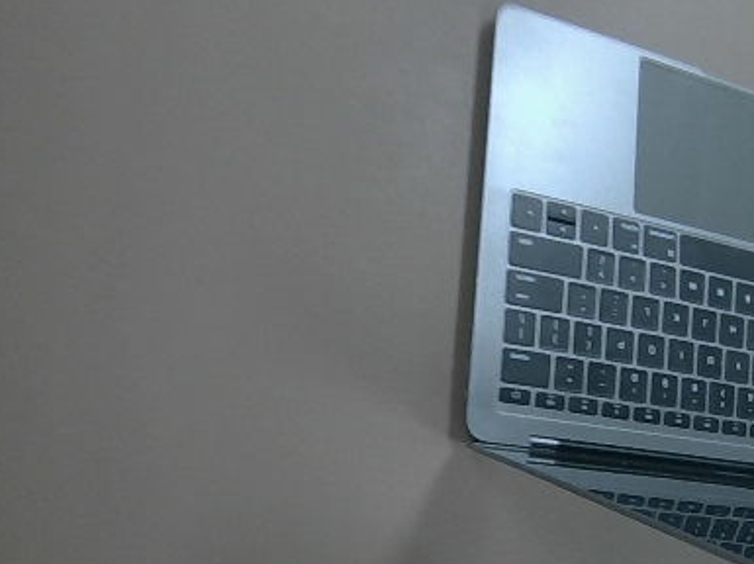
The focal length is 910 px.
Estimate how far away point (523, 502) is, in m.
0.425
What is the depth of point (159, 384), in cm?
35.7
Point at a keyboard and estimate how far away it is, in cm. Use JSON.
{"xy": [639, 324], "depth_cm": 45.2}
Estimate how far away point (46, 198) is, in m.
0.345
